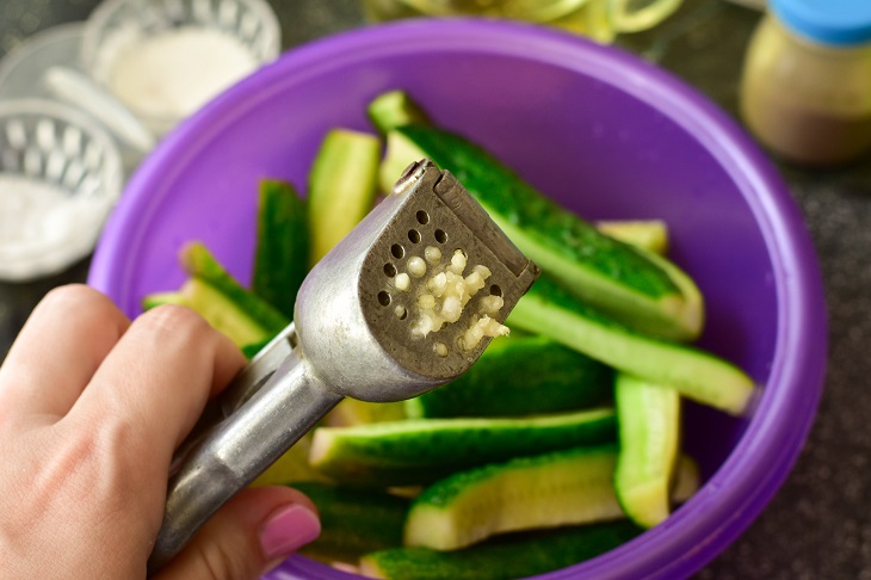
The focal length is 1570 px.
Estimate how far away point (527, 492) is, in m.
0.44
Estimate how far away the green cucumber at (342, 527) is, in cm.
44.2
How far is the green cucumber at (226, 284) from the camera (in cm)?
47.0
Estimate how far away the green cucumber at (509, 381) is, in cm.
45.8
